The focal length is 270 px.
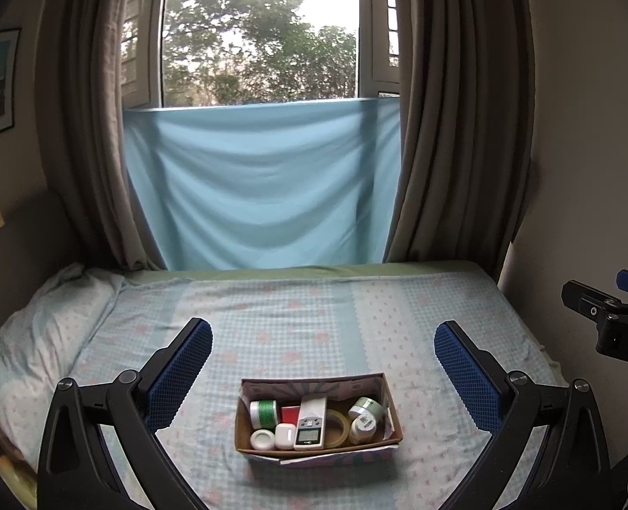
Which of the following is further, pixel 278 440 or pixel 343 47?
pixel 343 47

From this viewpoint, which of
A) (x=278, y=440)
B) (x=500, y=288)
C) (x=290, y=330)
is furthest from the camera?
(x=500, y=288)

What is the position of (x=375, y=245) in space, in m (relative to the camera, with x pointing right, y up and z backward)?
(0.261, 0.041, -1.109)

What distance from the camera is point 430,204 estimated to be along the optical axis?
0.851 meters

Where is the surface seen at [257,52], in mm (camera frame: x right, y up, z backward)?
(-223, 767, -781)

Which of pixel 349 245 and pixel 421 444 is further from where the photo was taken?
pixel 349 245

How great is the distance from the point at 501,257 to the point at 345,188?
0.714 metres

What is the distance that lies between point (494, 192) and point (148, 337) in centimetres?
132.3

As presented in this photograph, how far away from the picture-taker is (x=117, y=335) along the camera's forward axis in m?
0.737

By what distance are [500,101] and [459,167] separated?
0.970 feet

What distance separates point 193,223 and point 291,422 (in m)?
0.865

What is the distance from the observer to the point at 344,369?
0.665 meters

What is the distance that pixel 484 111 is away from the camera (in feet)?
2.116

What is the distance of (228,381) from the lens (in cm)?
62.7

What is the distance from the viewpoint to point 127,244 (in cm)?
93.2

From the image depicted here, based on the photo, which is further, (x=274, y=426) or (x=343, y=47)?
(x=343, y=47)

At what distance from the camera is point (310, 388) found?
0.533m

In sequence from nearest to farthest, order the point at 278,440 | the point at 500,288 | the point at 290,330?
the point at 278,440
the point at 290,330
the point at 500,288

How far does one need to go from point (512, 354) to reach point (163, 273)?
1.320 metres

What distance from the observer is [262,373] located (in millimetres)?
654

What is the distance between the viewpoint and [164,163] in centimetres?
89.2

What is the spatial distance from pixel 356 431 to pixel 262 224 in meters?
0.843

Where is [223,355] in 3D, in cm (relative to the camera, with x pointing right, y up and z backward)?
(-26.1, -28.9, -70.0)
